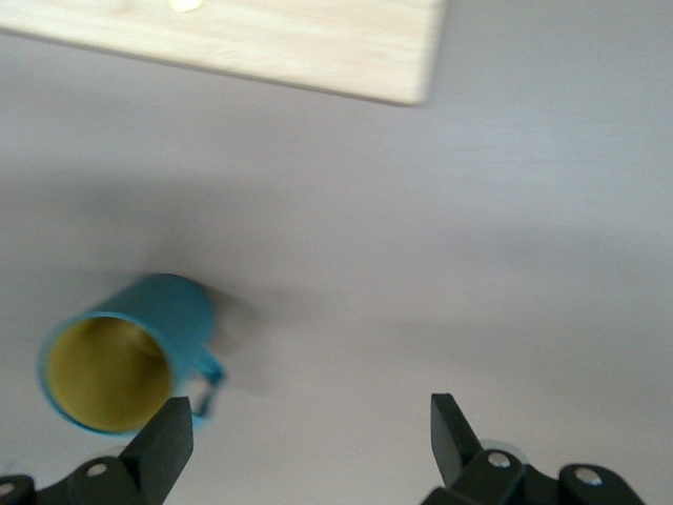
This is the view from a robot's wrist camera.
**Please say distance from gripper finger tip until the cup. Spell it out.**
Twenty centimetres.

